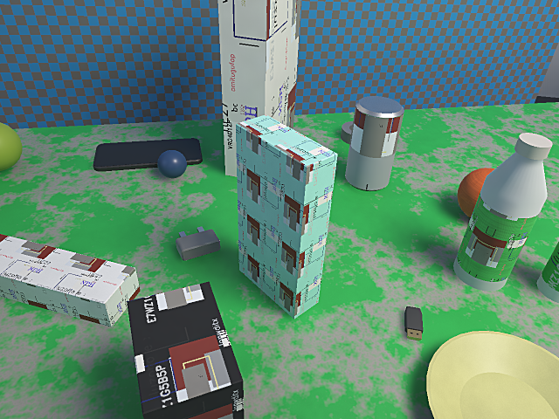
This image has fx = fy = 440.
Q1. Tell me whether the charger near (197, 243) is closer to the camera than the bottle near (504, 216).
A. No
B. Yes
A1. A

Q2. quick check: pixel (243, 349) or the can near (373, 142) closer to cam?
A. the can near (373, 142)
B. pixel (243, 349)
A2. B

Q3. Any idea how far pixel (479, 267) is from the bottle near (504, 216)?
A. 42 mm
B. 72 mm
A3. B

Q4. pixel (288, 198) or the ball near (172, 164) nearer to camera
A. the ball near (172, 164)
B. pixel (288, 198)
A4. B

Q5. What's the depth to pixel (291, 269)?
A. 408 mm
B. 589 mm
C. 851 mm
A5. A

Q6. which of pixel (252, 414) and pixel (217, 91) does the camera see from farther away
A. pixel (252, 414)
B. pixel (217, 91)
A6. B

Q7. i need the depth for pixel (521, 360)
A. 274 mm
B. 392 mm
A7. B

Q8. How far from the camera would you say pixel (479, 267) is?
A. 877 mm
B. 465 mm
A8. B

